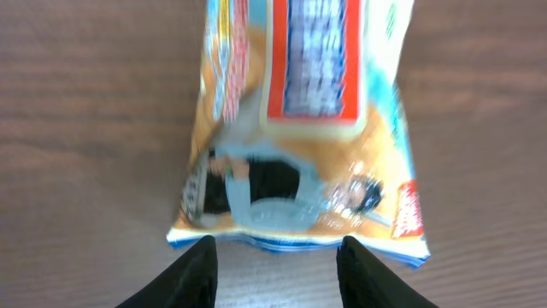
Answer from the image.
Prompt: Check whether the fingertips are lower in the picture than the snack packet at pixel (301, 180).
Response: Yes.

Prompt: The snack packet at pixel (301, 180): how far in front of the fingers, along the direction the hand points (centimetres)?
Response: Still 3.9 cm.

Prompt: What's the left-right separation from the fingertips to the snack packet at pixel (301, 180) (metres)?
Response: My estimate is 0.013 m to the right.

